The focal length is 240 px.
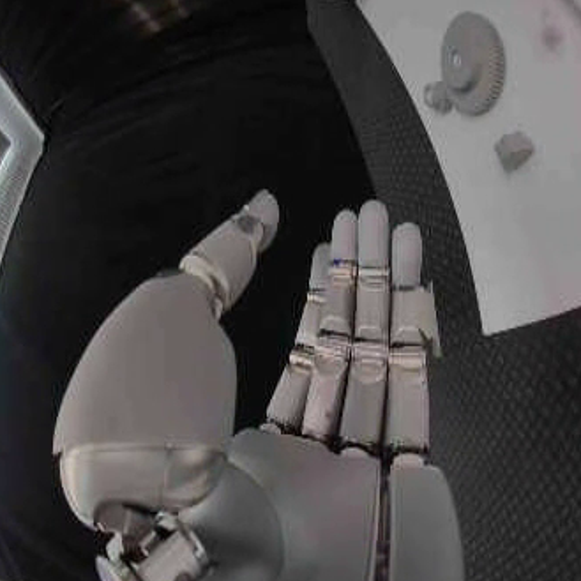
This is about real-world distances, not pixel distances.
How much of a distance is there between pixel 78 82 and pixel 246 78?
47.62 inches

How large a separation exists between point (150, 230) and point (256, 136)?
50.1 cm

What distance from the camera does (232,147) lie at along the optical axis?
86.0 centimetres

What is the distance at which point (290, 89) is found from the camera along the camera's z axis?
966mm

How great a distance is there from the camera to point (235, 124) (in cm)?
90.4

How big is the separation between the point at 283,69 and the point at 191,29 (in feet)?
2.23

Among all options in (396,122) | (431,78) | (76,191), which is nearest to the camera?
(431,78)

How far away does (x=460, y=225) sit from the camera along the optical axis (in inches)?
7.10

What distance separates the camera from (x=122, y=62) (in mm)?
1033

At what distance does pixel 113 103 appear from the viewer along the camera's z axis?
3.602 ft

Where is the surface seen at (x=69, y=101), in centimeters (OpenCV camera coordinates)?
(-152.3, -112.3, 102.9)

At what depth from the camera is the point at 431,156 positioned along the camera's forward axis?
202mm

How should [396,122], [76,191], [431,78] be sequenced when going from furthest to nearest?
[76,191] → [396,122] → [431,78]

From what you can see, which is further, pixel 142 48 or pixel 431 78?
pixel 142 48

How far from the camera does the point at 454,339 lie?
0.635 feet

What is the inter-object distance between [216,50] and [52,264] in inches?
52.14

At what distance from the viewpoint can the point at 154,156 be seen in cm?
89.6

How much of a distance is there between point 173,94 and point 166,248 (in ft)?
2.73

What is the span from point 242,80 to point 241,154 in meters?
0.46

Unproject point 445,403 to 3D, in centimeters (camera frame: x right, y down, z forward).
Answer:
(15.4, 8.6, 20.1)

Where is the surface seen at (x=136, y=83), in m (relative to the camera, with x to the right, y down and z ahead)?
(-0.956, -1.107, 1.133)

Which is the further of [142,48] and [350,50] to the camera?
[142,48]

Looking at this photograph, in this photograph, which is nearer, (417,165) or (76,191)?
(417,165)
